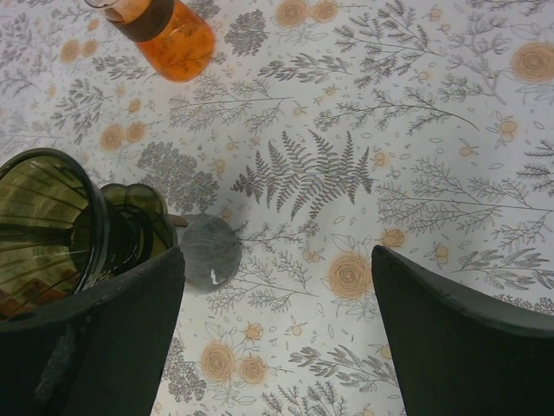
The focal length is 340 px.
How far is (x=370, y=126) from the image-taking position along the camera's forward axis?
35.3cm

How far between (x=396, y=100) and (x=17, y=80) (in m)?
0.597

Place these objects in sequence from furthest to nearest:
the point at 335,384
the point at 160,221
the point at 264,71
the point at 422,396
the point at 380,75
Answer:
the point at 264,71, the point at 380,75, the point at 335,384, the point at 160,221, the point at 422,396

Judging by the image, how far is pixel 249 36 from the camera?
1.372 feet

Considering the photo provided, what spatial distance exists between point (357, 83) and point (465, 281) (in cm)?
22.6

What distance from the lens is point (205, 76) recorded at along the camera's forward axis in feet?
1.412

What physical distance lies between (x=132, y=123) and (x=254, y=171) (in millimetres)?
198

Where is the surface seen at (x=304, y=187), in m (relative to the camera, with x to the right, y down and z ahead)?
(0.026, -0.026, 0.366)

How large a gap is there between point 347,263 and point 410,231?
68mm

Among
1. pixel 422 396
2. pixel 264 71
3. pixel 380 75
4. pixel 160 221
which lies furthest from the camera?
pixel 264 71

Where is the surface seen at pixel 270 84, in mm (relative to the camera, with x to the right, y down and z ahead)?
(-12, -150, 398)

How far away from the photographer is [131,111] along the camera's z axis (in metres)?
0.462

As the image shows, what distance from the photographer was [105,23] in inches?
19.89

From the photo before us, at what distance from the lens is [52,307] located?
0.275 ft

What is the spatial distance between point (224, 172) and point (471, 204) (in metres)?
0.261

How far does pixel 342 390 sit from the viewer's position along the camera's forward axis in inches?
12.72

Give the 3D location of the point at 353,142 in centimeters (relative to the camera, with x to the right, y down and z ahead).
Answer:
(7.7, -7.3, 35.6)

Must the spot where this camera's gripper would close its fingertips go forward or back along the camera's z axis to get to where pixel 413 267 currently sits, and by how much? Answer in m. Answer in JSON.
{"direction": "back", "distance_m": 0.037}

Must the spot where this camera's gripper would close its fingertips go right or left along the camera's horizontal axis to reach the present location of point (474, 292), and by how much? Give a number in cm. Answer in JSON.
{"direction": "right", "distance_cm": 5.4}

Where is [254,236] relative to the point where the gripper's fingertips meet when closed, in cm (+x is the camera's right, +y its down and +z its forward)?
(-2.7, 0.8, 22.7)

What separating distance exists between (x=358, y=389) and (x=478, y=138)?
0.263 m

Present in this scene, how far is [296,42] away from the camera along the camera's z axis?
1.300ft

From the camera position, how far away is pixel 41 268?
236 mm

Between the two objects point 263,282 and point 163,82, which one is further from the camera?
point 163,82

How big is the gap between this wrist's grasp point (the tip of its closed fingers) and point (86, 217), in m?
0.180

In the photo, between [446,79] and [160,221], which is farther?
[446,79]

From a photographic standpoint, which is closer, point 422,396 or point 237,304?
point 422,396
